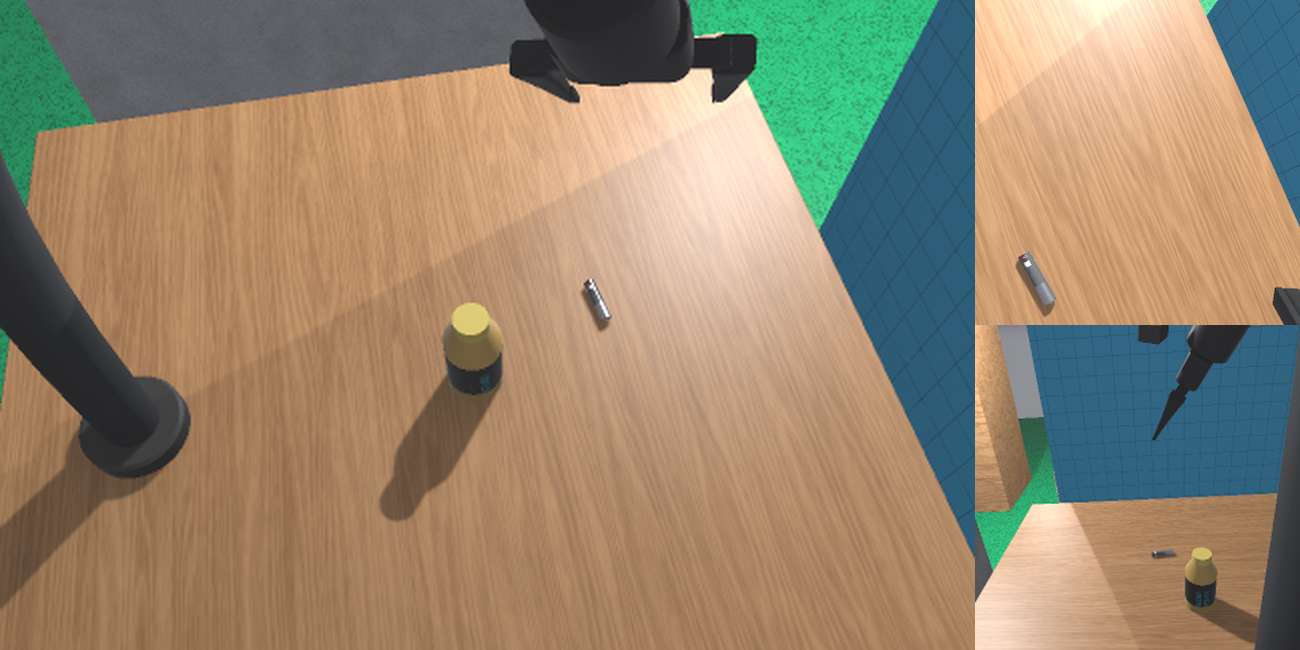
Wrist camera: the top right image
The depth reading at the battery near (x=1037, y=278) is 0.369 meters.
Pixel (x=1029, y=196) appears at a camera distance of 0.393 meters.
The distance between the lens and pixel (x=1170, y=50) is 0.456 meters.
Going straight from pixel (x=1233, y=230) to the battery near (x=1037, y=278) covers 0.176 meters.
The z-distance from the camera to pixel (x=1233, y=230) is 0.429 meters.
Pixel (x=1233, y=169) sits 0.443 meters from the camera.
